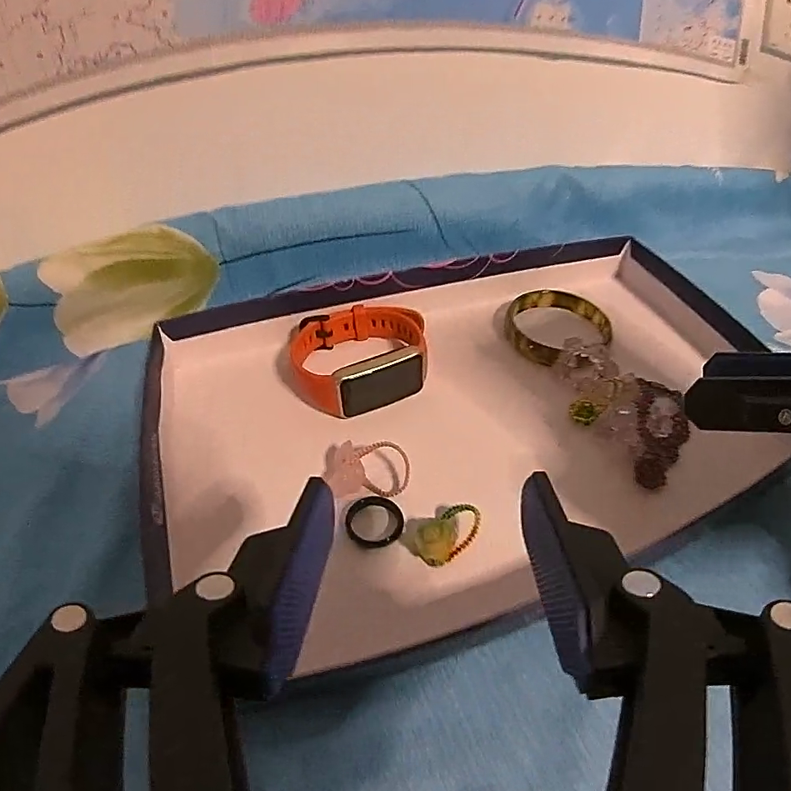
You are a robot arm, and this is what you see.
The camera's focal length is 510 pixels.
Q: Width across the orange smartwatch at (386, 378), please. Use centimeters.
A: 6.1
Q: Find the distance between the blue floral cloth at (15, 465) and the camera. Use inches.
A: 7.6
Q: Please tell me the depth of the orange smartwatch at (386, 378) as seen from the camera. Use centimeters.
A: 22.8
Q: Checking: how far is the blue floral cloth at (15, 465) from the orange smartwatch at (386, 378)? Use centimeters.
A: 19.7
